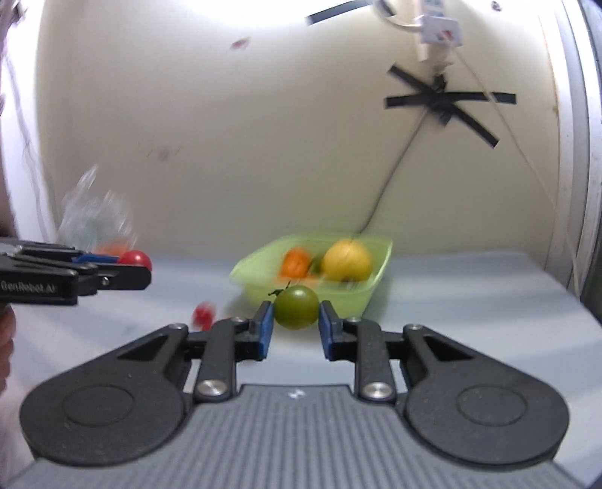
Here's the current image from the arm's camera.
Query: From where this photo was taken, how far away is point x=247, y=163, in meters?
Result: About 0.486 m from the camera.
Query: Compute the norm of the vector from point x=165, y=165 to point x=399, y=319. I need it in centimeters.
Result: I get 51.4 cm.
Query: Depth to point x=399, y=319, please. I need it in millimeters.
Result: Estimated at 297 mm.
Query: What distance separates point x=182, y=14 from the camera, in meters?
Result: Point x=182, y=14 sits about 0.395 m away.
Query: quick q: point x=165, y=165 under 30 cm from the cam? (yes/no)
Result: No.
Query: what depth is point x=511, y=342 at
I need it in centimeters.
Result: Looks like 21.4 cm.
